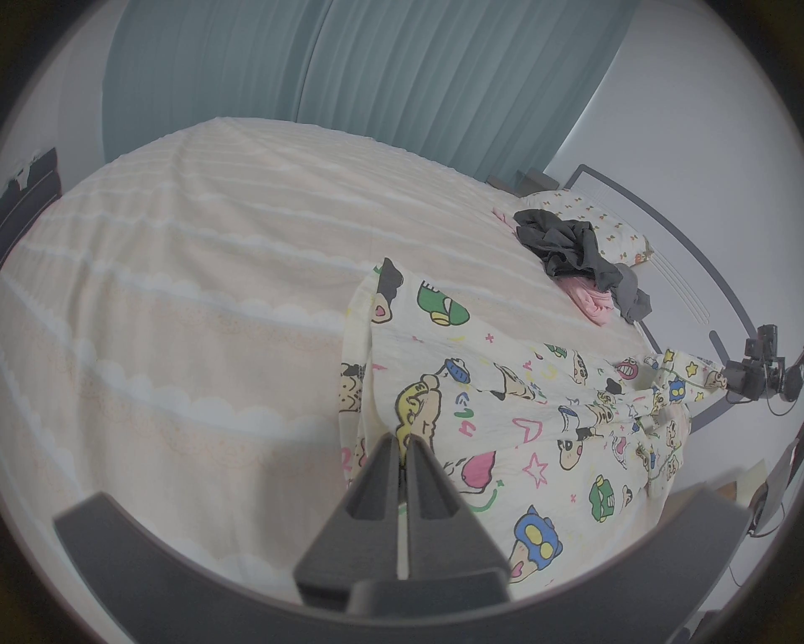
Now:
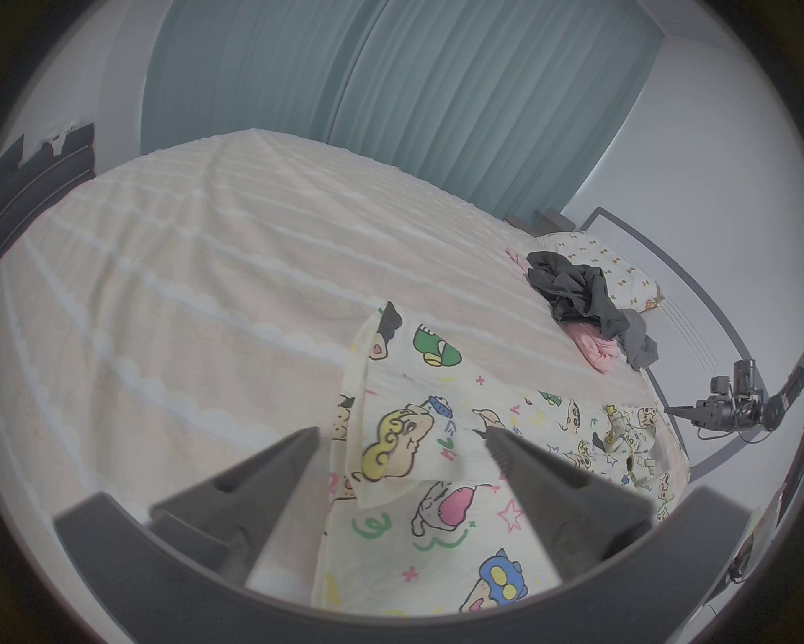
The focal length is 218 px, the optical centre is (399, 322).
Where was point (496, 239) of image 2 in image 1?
[480, 200]
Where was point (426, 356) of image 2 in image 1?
[433, 315]
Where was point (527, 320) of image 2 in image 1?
[522, 276]
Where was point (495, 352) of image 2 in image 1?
[495, 307]
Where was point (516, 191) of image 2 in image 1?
[497, 153]
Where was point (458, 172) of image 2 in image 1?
[434, 138]
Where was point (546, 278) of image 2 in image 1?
[535, 234]
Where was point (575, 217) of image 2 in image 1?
[558, 176]
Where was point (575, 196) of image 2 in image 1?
[557, 154]
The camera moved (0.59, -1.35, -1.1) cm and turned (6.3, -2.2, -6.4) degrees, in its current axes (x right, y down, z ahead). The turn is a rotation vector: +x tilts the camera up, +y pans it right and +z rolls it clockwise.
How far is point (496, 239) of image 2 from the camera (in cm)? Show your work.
In image 1: (480, 200)
Lens distortion: too large to triangulate
Depth by eye ≈ 68.4 cm
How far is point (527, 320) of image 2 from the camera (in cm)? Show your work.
In image 1: (522, 276)
Lens distortion: too large to triangulate
Depth by eye ≈ 36.0 cm
